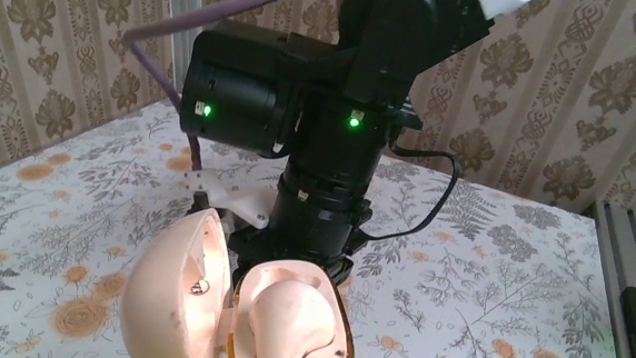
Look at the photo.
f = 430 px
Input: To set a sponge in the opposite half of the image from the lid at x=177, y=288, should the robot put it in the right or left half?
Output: right
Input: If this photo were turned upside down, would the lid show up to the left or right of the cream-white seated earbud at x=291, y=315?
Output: right
